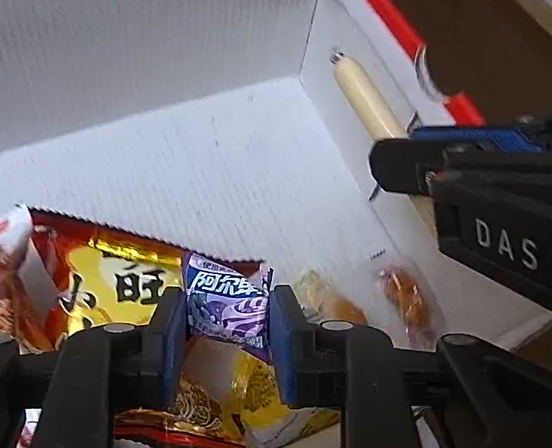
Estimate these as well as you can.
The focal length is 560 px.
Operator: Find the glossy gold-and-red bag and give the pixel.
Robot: (113, 275)
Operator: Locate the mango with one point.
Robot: I don't see the mango anywhere in the frame.
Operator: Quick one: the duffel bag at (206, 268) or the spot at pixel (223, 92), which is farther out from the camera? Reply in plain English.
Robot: No duffel bag in view, so I can't say.
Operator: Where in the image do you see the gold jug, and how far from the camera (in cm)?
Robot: There isn't a gold jug in this view.
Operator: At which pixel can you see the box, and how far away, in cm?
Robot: (53, 56), 24.3 cm
